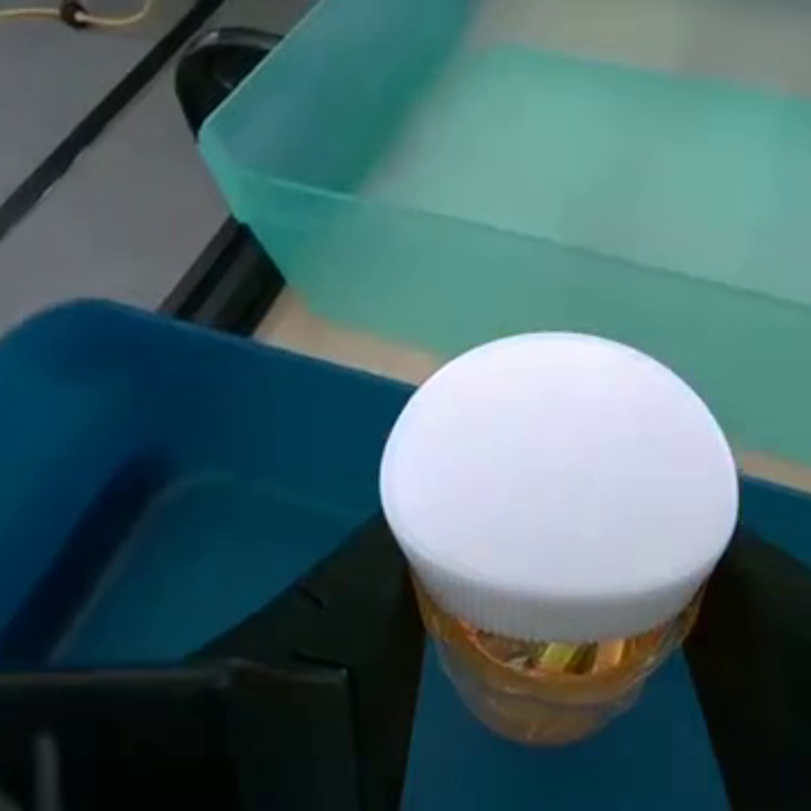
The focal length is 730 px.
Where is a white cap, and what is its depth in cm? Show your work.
Pixel: (559, 465)
Edge pixels: (381, 487), (735, 487)
Apparent size = 735 - 381 = 354 px
Physical size ≈ 4.2 cm
Depth = focal length × physical size / apparent size = 730 × 4.2 / 354 = 8.7 cm
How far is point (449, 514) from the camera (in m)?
0.083
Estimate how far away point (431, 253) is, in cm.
18.9
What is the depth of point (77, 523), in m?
0.185
